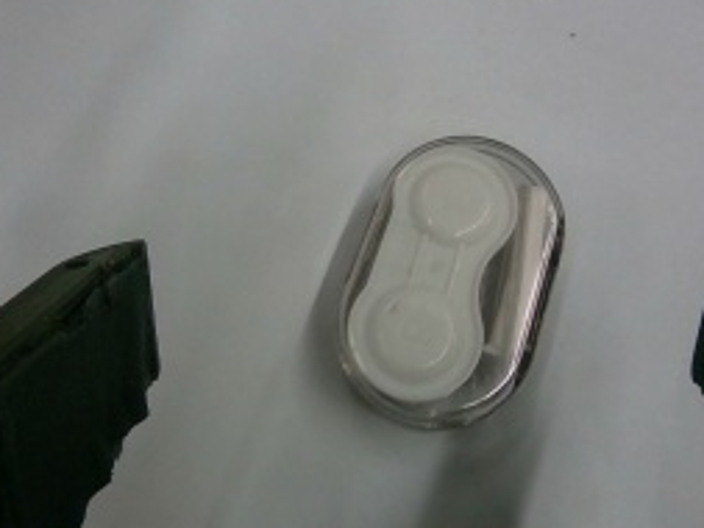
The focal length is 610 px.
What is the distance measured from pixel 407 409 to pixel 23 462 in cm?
7.0

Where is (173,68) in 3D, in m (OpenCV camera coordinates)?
(-0.046, -0.051, 0.158)

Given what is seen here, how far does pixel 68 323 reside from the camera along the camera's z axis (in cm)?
7.6

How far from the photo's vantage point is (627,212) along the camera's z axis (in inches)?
5.86

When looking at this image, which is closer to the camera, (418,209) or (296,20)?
(418,209)

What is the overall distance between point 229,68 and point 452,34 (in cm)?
6.1

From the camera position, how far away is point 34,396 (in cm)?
6.9

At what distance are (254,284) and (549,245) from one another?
67mm

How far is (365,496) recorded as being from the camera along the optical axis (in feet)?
0.418

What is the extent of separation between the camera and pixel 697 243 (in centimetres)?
14.7

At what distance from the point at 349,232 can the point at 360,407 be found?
0.135ft

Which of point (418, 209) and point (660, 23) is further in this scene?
point (660, 23)

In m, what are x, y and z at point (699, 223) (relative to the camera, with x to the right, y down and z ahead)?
(0.087, -0.010, 0.148)

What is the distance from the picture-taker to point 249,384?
0.440 feet

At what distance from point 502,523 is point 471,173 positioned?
75 mm

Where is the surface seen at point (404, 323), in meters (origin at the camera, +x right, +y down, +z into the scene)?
(0.011, 0.012, 0.121)

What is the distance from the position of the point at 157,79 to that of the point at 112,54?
14 millimetres

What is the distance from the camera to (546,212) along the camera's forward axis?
13.3cm

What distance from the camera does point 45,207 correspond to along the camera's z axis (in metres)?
0.146

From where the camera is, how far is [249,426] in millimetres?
131

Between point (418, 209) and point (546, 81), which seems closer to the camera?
point (418, 209)
